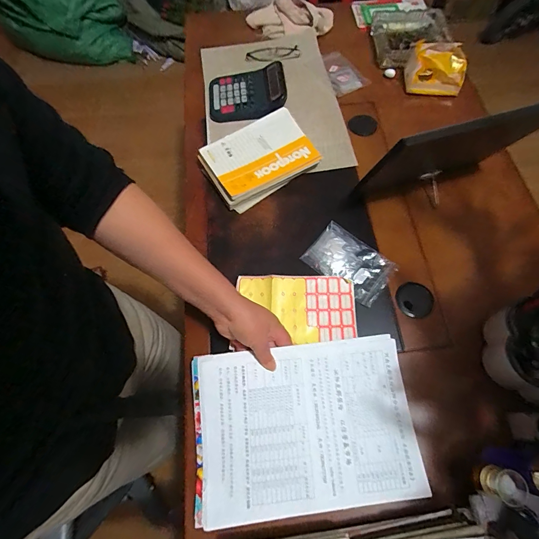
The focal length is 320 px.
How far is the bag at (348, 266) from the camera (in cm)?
57.7
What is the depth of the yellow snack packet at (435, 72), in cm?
73.5
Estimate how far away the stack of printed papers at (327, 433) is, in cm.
45.0
